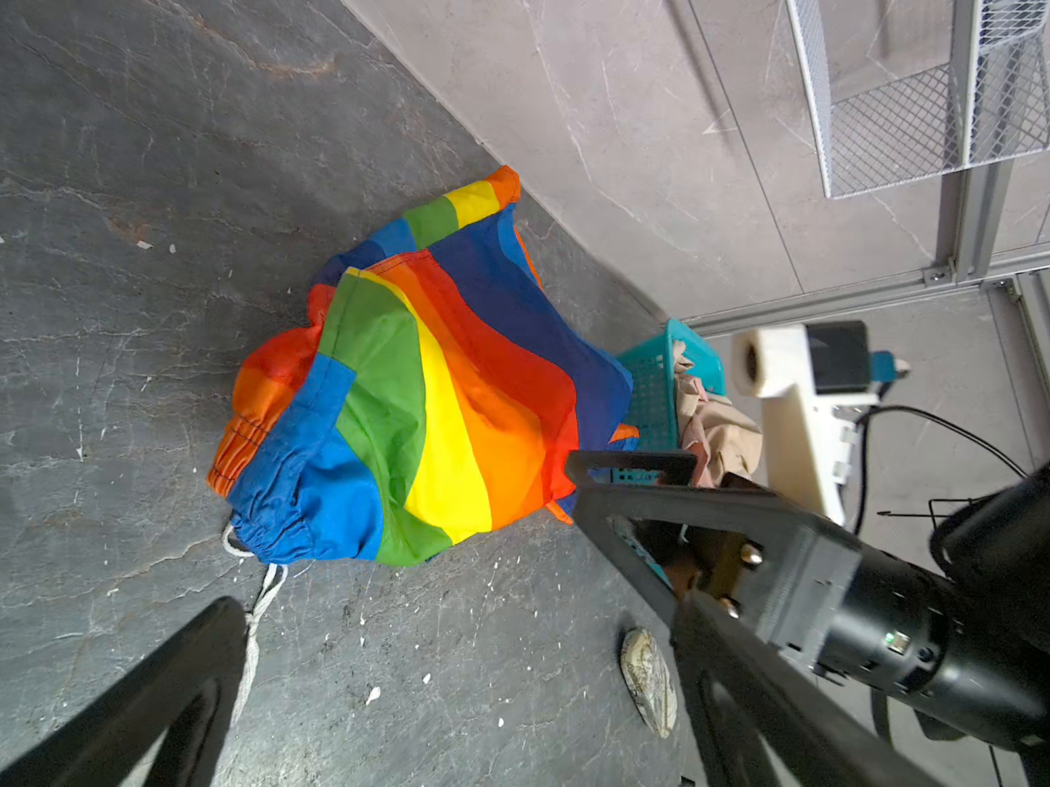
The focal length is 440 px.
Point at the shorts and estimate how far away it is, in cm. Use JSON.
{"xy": [419, 422], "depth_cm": 24.0}
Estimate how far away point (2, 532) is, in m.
0.200
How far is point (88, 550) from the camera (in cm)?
22.1
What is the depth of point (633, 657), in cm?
56.9
